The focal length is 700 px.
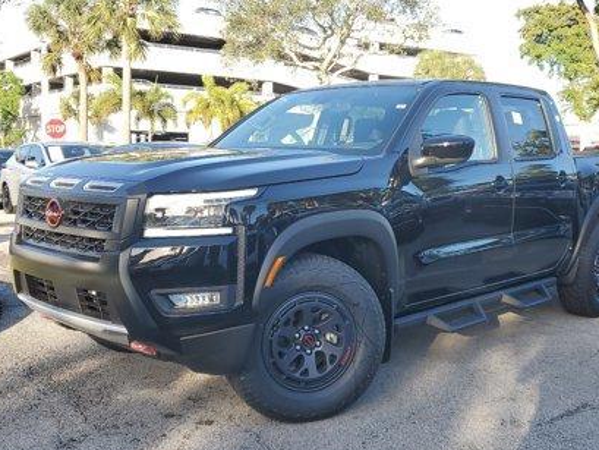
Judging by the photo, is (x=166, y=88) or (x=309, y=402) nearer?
(x=309, y=402)

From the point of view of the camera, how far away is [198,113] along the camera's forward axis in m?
40.1

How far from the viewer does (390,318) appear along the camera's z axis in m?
4.00

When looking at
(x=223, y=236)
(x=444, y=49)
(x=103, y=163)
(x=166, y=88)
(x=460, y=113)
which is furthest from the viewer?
(x=444, y=49)

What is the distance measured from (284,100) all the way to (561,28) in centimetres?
1392

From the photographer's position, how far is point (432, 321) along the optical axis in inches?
173

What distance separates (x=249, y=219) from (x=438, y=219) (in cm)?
137

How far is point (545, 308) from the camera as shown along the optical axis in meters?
6.35

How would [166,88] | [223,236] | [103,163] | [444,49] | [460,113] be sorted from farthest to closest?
[444,49] → [166,88] → [460,113] → [103,163] → [223,236]

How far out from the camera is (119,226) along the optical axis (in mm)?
3344

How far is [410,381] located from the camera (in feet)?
14.3

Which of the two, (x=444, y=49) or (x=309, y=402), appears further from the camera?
(x=444, y=49)

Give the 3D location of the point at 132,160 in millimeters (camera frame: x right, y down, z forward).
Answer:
(-924, -357, 3932)

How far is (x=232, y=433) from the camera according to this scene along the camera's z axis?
3608 mm

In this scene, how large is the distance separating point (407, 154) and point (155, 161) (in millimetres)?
1446

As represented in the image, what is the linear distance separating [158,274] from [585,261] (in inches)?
152

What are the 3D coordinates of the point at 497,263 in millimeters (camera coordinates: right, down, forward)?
(1352, 260, 4763)

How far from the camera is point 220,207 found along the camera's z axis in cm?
336

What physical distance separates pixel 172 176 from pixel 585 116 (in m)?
19.6

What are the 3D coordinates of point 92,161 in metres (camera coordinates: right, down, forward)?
(-1.18, -0.36, 4.06)

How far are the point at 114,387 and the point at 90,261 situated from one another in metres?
1.12

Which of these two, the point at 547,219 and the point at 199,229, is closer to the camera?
the point at 199,229

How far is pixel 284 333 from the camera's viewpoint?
3.59 meters
